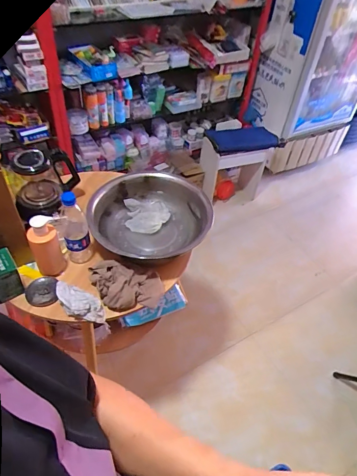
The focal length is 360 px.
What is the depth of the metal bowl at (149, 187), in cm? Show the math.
Endpoints: (86, 216), (213, 216)
True span ≈ 36.1 cm
Apparent span = 213 − 86 = 127 px
Depth = focal length × true span ÷ apparent span = 360 × 36.1 ÷ 127 = 102.3 cm
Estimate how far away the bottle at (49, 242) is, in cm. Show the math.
Endpoints: (35, 216), (55, 276)
True span ≈ 15.8 cm
Apparent span = √((55 − 35)² + (276 − 216)²) = 63 px
Depth = focal length × true span ÷ apparent span = 360 × 15.8 ÷ 63 = 90.3 cm
